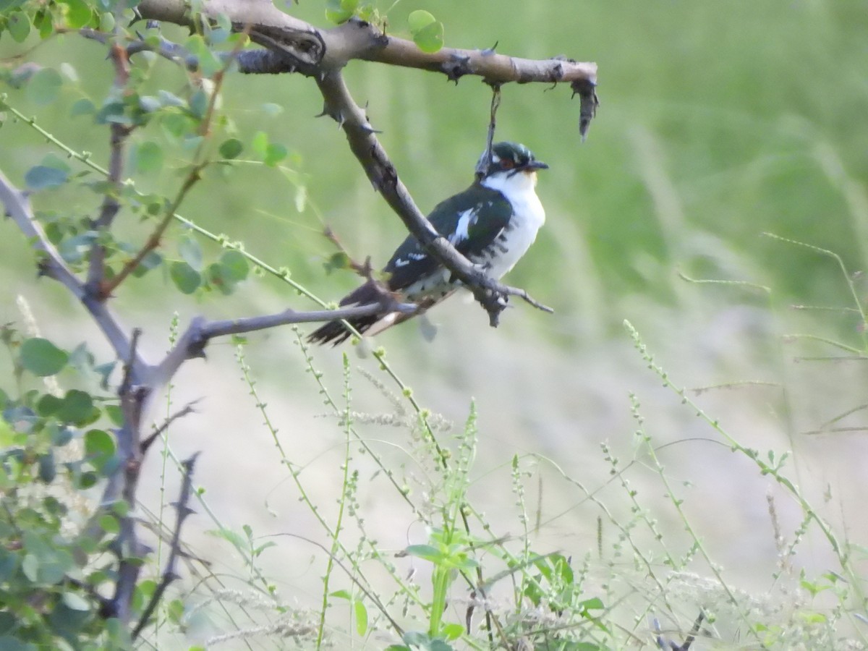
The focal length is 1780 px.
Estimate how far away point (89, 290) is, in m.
1.11
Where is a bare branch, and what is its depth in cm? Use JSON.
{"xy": [127, 490], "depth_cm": 109.6}
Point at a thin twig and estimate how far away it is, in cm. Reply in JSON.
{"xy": [255, 324], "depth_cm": 110.9}
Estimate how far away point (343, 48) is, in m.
1.26
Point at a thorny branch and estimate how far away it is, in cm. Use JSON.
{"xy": [113, 175], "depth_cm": 110.4}
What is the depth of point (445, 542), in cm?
124.1
